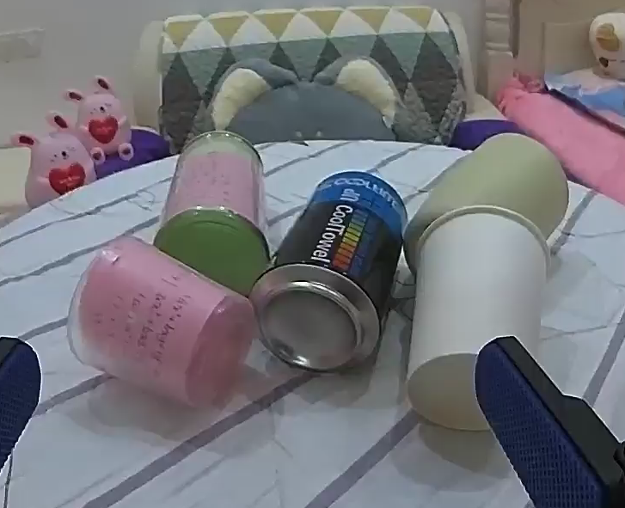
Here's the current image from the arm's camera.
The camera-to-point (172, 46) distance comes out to 109 cm.
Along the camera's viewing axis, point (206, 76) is 108 cm out.
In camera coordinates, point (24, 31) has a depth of 120 cm.
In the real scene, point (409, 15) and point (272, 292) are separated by 109 cm, point to point.
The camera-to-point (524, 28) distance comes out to 120 cm.
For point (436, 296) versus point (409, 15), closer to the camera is point (436, 296).
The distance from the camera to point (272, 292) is 25 cm.
